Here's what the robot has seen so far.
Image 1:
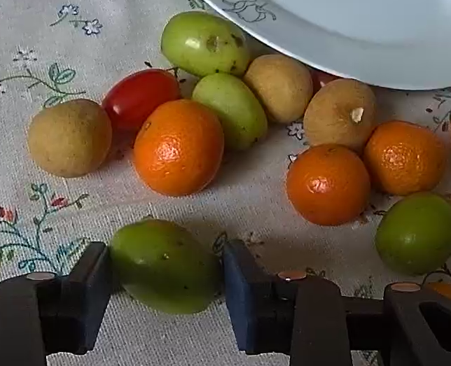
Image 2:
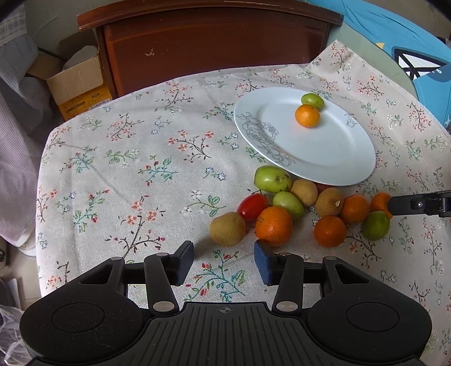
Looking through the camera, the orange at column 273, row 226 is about 6.3in away.
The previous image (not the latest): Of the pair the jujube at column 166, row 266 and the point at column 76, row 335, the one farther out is the jujube at column 166, row 266.
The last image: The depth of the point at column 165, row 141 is 9.6in.
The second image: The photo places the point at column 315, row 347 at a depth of 1.5in.
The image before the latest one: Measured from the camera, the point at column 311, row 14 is 9.4in away.
